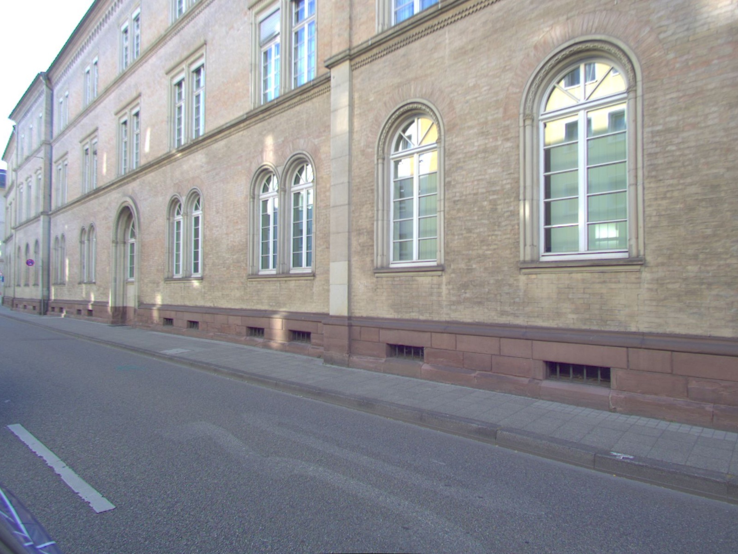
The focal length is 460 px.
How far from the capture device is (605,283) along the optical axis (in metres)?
5.67

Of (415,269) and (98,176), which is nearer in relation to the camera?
(415,269)

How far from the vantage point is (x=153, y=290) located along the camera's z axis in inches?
652

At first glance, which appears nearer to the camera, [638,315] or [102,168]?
[638,315]

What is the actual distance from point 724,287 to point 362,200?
18.6ft

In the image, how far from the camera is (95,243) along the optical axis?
21.5 meters

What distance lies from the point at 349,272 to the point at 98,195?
692 inches

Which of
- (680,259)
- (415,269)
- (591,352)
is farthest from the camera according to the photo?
(415,269)

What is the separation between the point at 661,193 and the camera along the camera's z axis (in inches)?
208

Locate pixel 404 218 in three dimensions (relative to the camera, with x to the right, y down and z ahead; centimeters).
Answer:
(69, -111, 891)

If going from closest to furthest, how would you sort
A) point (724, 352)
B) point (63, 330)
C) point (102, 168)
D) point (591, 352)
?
point (724, 352), point (591, 352), point (63, 330), point (102, 168)

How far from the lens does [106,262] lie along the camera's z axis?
801 inches

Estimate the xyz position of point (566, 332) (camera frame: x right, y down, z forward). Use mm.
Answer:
(2600, 707, 6043)

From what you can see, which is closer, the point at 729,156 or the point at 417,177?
the point at 729,156

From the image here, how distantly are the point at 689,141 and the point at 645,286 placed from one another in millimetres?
1646

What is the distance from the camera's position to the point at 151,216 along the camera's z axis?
661 inches

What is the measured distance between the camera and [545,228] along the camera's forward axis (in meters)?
6.46

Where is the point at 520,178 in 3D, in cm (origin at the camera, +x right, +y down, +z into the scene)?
(214, -136, 650)

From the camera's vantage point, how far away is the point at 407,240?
27.1 ft

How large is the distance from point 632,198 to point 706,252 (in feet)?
3.37

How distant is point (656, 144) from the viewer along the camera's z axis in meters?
5.33

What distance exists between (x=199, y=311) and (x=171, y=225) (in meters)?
3.83

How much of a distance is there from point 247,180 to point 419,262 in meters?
6.33
